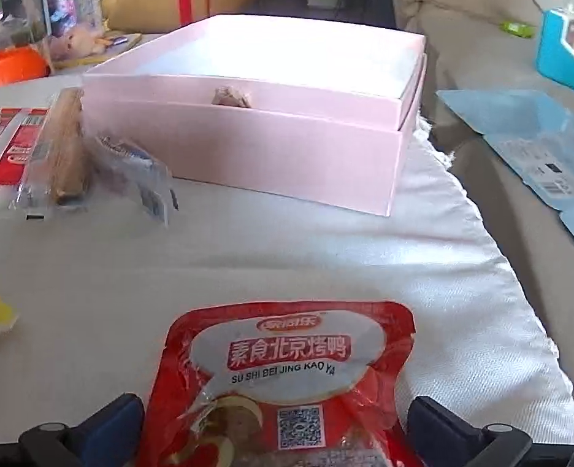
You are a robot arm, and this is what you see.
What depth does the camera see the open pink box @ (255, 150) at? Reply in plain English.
The range from the camera to the open pink box @ (255, 150) is 24.6 cm.
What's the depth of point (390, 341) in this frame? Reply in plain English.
In this image, the depth of point (390, 341) is roughly 13.8 cm.
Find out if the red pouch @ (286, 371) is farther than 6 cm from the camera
Yes.
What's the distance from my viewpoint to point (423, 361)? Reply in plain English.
Point (423, 361) has a depth from the camera of 16.5 cm.
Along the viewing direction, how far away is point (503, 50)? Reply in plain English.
The camera sees point (503, 50) at a depth of 99.1 cm.
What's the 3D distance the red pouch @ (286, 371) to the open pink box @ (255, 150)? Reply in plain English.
Measured in 3D, the distance from the red pouch @ (286, 371) to the open pink box @ (255, 150) is 14.9 cm.
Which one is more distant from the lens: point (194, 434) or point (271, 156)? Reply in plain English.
From the camera's viewpoint, the farther of point (194, 434) and point (271, 156) is point (271, 156).
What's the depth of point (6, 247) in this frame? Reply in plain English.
By my estimate, point (6, 247) is 22.0 cm from the camera.
